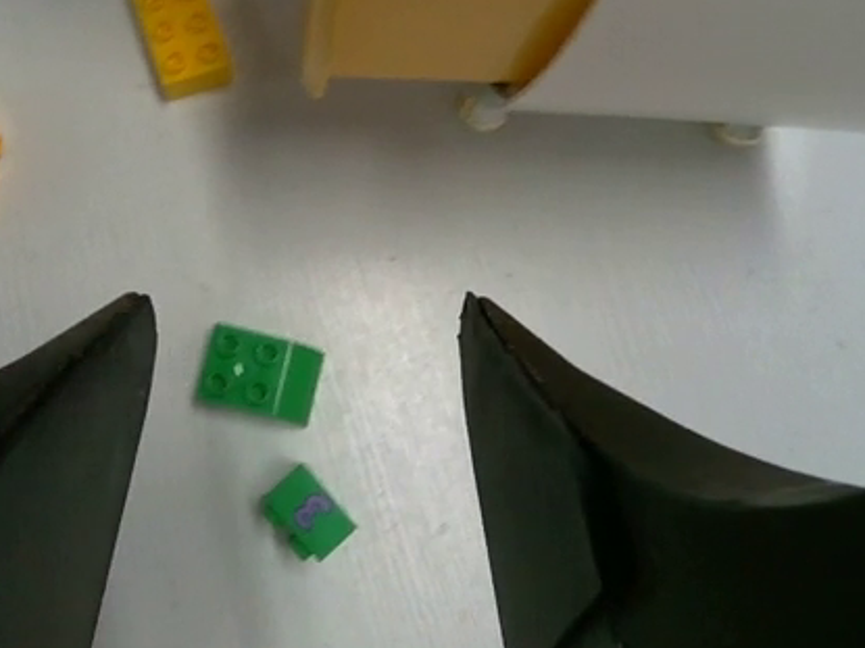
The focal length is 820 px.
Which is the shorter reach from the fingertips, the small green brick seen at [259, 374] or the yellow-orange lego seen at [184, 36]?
small green brick
